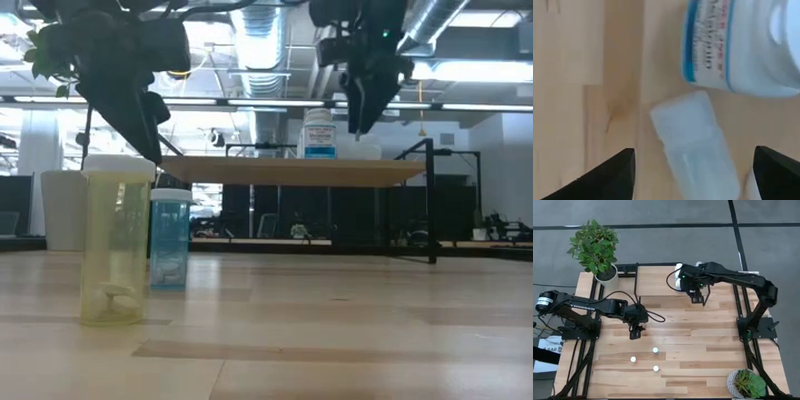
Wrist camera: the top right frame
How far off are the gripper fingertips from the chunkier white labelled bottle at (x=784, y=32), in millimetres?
60

